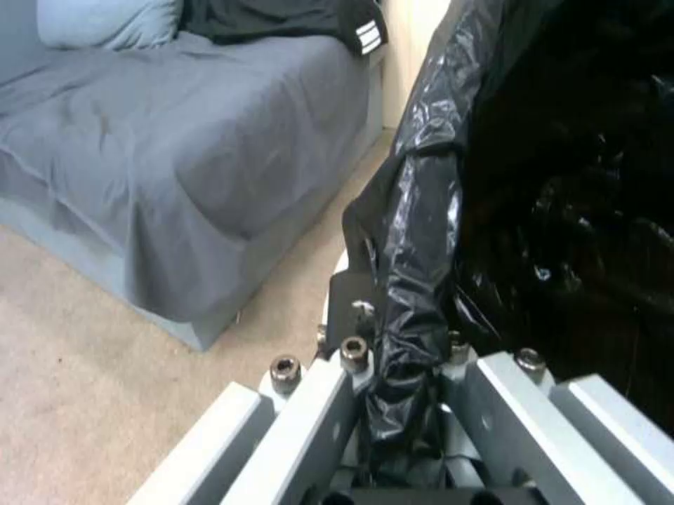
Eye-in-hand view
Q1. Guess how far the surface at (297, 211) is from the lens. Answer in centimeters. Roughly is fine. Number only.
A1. 76

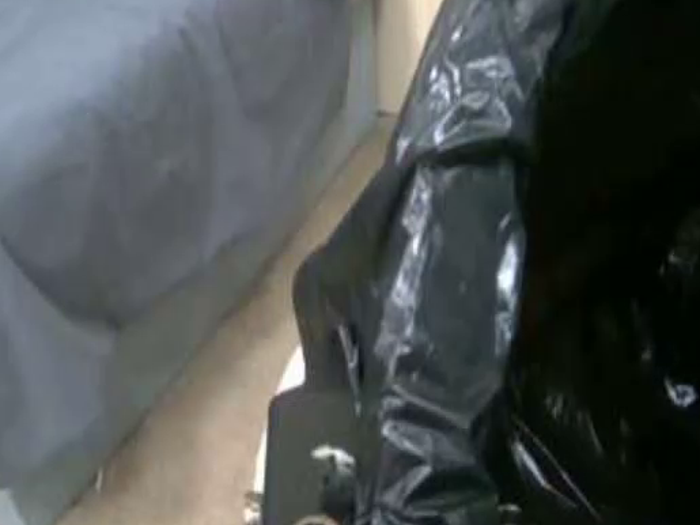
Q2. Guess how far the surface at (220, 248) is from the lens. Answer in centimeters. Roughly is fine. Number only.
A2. 70

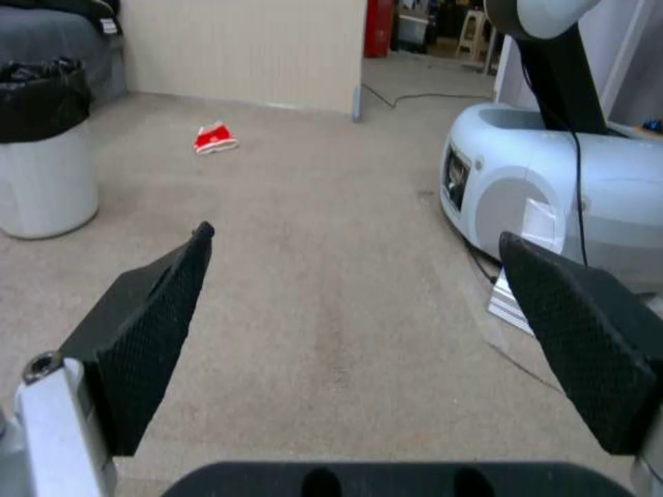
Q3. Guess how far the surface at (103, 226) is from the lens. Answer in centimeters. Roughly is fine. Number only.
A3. 81

